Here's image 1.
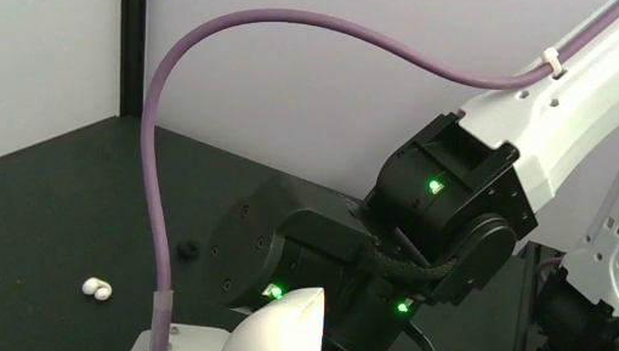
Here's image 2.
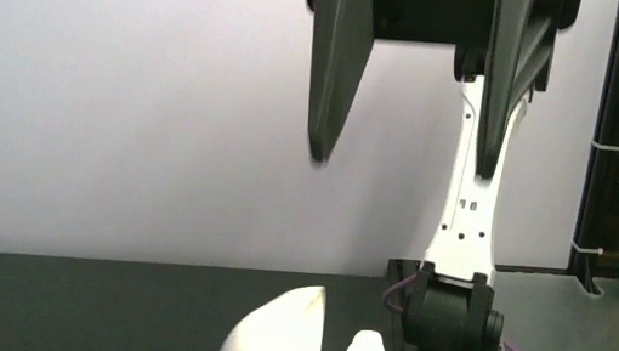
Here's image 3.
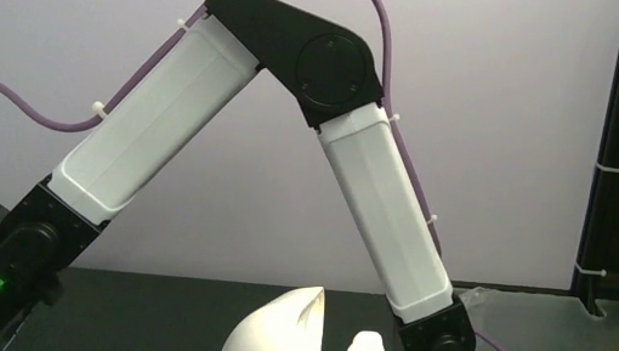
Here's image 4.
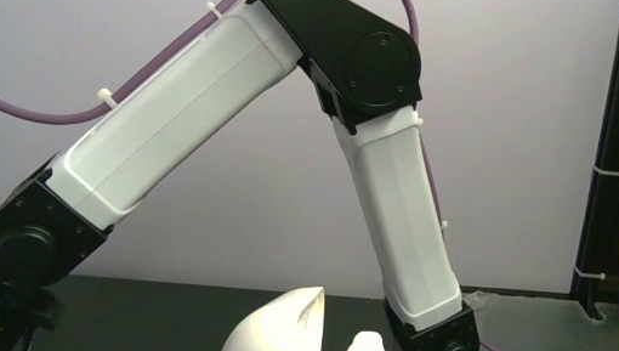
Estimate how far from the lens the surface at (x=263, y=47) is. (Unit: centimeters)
The distance from the camera to the surface at (x=263, y=47) is 34.9 cm.
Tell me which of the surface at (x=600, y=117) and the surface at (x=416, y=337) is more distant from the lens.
Of the surface at (x=600, y=117) and the surface at (x=416, y=337), the one farther from the camera is the surface at (x=600, y=117).
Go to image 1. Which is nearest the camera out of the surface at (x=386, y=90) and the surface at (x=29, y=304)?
In the depth comparison of the surface at (x=386, y=90) and the surface at (x=29, y=304), the closer one is the surface at (x=29, y=304).
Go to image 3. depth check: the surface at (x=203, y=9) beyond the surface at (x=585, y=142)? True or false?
false
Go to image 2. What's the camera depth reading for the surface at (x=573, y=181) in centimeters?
The distance between the lens and the surface at (x=573, y=181) is 75.4 cm.
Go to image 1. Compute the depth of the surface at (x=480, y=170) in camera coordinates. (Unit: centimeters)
The distance between the camera and the surface at (x=480, y=170) comes out to 26.7 cm.
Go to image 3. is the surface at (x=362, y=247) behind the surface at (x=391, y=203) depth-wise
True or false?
true
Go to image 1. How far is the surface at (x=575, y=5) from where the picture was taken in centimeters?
The range from the camera to the surface at (x=575, y=5) is 64.4 cm.
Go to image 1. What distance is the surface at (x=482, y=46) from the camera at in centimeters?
Measured from the camera, the surface at (x=482, y=46) is 71.0 cm away.
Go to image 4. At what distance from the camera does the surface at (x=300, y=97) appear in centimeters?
The surface at (x=300, y=97) is at a depth of 76.9 cm.
